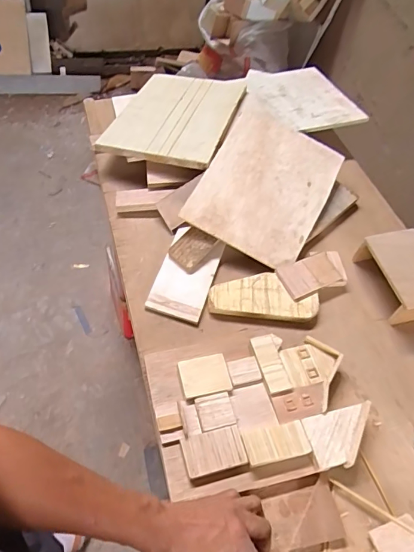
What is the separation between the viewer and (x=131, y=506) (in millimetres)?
431

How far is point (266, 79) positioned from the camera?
95.9 centimetres

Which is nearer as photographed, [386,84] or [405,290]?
[405,290]

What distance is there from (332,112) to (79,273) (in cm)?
105.1

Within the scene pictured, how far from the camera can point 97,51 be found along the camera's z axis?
7.072 feet

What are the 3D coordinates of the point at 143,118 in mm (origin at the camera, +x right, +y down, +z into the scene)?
(-129, -319, 817)

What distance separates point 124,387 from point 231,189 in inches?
34.46

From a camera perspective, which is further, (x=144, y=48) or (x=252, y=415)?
(x=144, y=48)

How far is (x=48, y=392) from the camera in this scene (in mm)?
1329

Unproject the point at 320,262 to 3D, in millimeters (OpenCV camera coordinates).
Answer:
(184, -24, 708)

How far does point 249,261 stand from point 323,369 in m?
0.206

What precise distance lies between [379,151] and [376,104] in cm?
13.3

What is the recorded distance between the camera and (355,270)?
2.429 ft

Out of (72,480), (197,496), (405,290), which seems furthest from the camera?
(405,290)

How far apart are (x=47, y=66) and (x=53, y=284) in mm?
1189

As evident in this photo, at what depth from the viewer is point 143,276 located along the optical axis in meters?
0.705

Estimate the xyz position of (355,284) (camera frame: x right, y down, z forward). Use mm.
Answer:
(245, 12, 726)

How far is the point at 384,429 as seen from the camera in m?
0.603

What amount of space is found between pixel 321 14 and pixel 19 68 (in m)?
1.455

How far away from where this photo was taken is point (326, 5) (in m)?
1.347

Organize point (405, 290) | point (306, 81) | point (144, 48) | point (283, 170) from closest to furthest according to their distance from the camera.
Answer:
1. point (405, 290)
2. point (283, 170)
3. point (306, 81)
4. point (144, 48)

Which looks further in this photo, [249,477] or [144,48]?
[144,48]

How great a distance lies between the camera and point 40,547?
46.2cm
